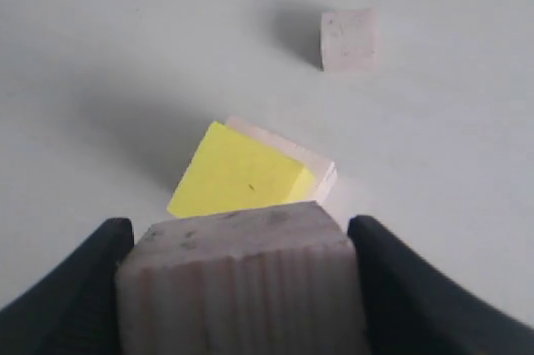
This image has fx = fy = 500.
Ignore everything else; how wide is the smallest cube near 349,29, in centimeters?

approximately 4.0 cm

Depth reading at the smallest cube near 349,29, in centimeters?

approximately 38.9 cm

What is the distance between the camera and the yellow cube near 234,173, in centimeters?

approximately 28.1 cm

